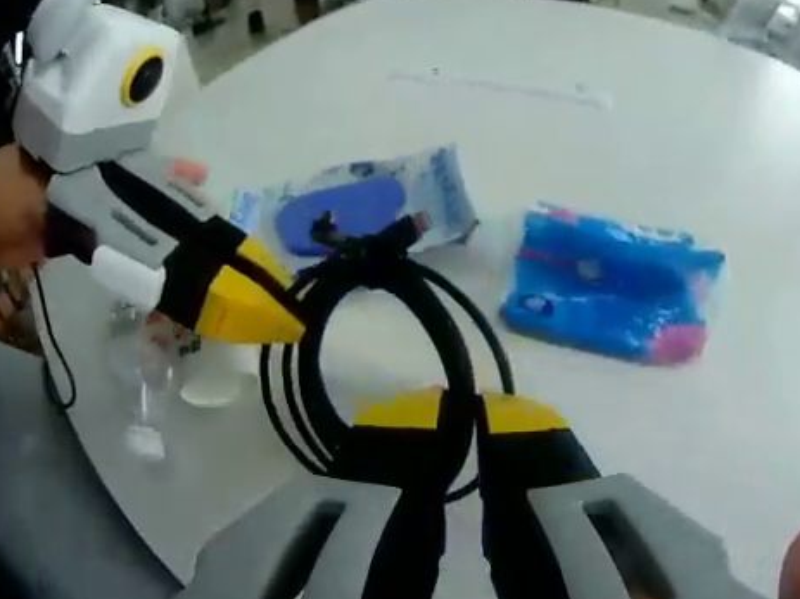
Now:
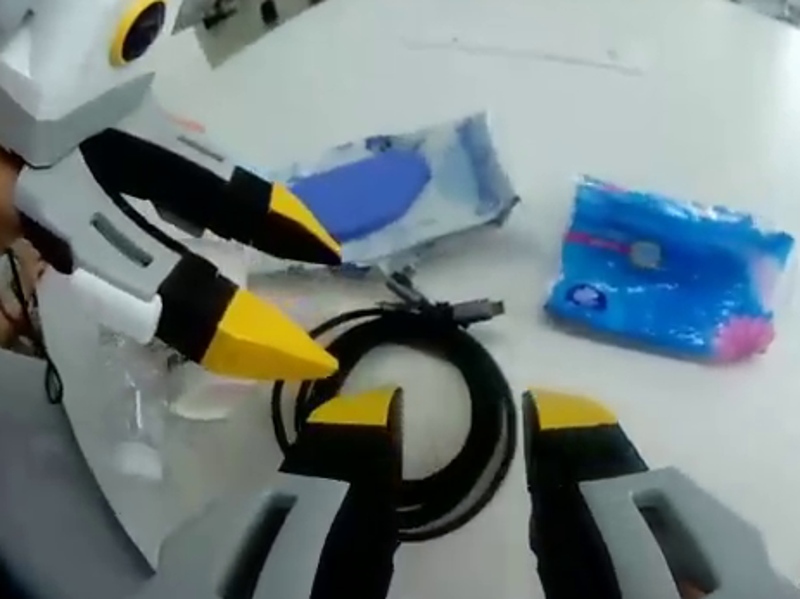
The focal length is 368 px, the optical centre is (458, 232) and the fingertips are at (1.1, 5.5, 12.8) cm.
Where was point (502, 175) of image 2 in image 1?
[467, 201]
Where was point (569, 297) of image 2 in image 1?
[520, 304]
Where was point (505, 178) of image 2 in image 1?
[469, 204]
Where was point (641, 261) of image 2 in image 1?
[585, 275]
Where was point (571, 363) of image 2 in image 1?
[520, 359]
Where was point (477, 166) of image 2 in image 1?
[447, 192]
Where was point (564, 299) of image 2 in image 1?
[515, 306]
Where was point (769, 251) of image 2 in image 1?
[703, 267]
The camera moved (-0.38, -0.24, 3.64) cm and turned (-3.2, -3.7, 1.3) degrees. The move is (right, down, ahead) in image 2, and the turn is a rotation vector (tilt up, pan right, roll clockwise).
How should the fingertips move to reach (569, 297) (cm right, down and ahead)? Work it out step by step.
Same point in image 1: (520, 304)
Lens distortion: too large to triangulate
Estimated depth ~ 17.4 cm
Right of the camera ~ 5.5 cm
Down from the camera ~ 3.3 cm
From the fingertips = (right, down, depth) - fingertips = (5.5, 3.3, 17.4) - (1.1, 5.5, 12.8) = (4.4, -2.2, 4.6) cm
Would closing now pinch that exact spot? no
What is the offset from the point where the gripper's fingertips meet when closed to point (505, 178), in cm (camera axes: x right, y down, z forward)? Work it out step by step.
Same point in image 1: (469, 204)
Lens distortion: small
Corrected for the turn = (469, 204) rotated by (3.2, 3.7, -1.3) degrees = (492, 183)
Parallax in x = 492 - 505 = -13 px
Pixels from centre = 492 - 458 = 34 px
Depth = (focal length * move right - pixels from centre * move ahead) / parallax = (368 * (-0.38) - 34 * 3.64) / (-13) = (-139.84 - 123.76) / (-13) = -263.6 / (-13) = 20.3 cm
Right of the camera = (x - centre x) * depth / focal length = (505 - 458) * 20.3 / 368 = 2.6 cm
Down from the camera = (y - centre y) * depth / focal length = (178 - 232) * 20.3 / 368 = -3.0 cm
From the fingertips = (right, down, depth) - fingertips = (2.6, -3.0, 20.3) - (1.1, 5.5, 12.8) = (1.5, -8.5, 7.5) cm
Would closing now pinch that exact spot? no
